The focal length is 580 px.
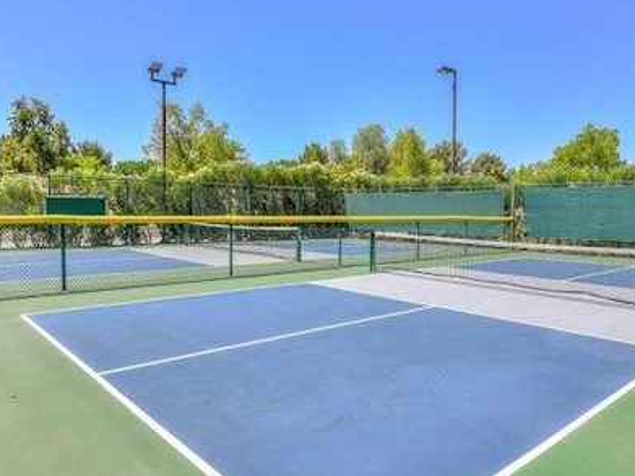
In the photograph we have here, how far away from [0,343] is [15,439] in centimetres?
301

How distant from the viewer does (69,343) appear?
6541mm

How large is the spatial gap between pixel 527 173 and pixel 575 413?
48.3 meters

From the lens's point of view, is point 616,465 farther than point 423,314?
No

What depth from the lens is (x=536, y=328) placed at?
22.5ft

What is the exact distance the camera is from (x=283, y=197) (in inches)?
987

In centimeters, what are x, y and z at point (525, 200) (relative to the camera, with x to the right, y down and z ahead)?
(674, -122, 1816)

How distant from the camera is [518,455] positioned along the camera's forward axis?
139 inches

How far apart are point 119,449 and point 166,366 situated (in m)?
1.80

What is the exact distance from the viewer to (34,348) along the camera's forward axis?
20.9 ft

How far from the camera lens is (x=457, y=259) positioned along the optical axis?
15.0 metres

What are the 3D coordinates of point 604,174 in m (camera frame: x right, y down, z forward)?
(10.21, -2.26, 19.69)

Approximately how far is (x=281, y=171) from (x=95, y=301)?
16.6 meters

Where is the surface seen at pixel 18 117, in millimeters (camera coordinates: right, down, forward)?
(-24928, -10164, 49938)

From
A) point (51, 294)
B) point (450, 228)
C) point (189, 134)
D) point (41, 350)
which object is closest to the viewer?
point (41, 350)

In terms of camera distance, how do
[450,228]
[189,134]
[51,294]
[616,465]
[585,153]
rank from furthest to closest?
[189,134] > [585,153] > [450,228] > [51,294] > [616,465]

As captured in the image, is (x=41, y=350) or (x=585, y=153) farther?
(x=585, y=153)

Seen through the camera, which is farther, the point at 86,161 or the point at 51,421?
the point at 86,161

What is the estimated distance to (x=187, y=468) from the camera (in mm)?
3482

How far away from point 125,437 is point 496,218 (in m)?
15.7

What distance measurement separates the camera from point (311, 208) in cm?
2588

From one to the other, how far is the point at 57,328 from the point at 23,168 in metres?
46.6

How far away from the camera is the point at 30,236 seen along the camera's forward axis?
18590 millimetres
